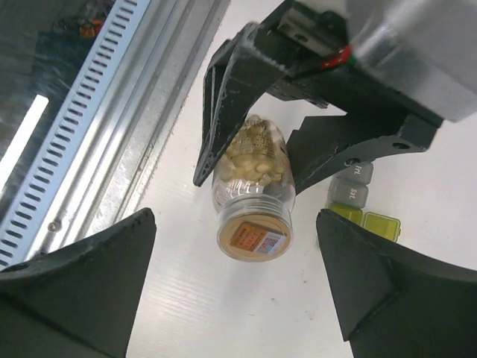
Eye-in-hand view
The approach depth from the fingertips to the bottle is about 0.7 inches.
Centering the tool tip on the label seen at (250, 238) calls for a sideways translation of 0.3 inches right.
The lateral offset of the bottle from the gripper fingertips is 0.3 inches right.
